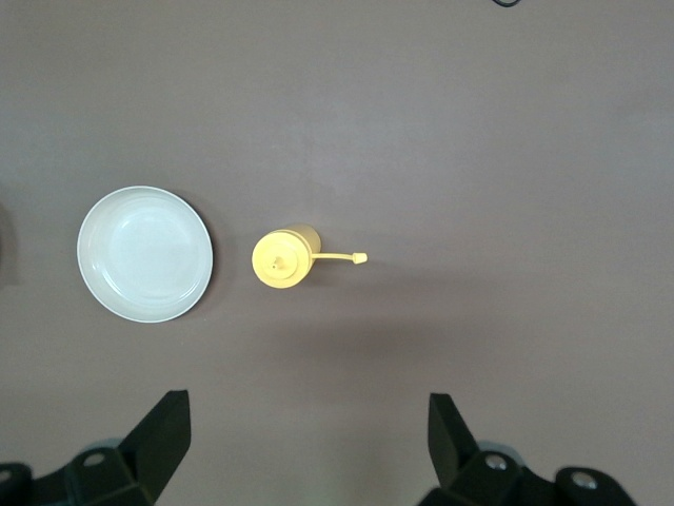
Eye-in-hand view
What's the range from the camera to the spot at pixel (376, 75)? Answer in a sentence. The spot at pixel (376, 75) sits 57cm from the camera.
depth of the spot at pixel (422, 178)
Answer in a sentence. Seen from the camera, the spot at pixel (422, 178) lies at a depth of 58cm.
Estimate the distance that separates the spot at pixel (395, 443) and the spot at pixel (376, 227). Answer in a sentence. Between the spot at pixel (395, 443) and the spot at pixel (376, 227), the distance is 34cm.
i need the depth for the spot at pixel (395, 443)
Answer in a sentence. The range from the camera to the spot at pixel (395, 443) is 64cm.
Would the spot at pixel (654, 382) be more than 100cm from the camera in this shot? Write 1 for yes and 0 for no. 0
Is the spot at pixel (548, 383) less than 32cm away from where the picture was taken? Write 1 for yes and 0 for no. 0
